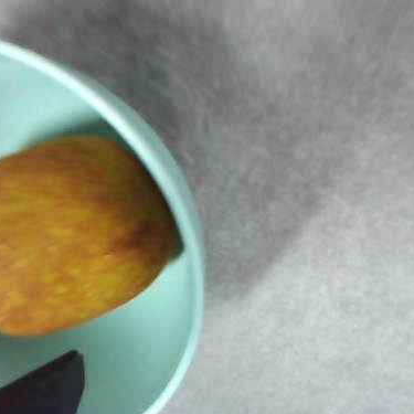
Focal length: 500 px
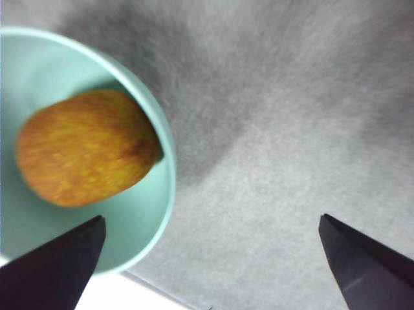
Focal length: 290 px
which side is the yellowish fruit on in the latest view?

left

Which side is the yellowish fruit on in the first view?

left

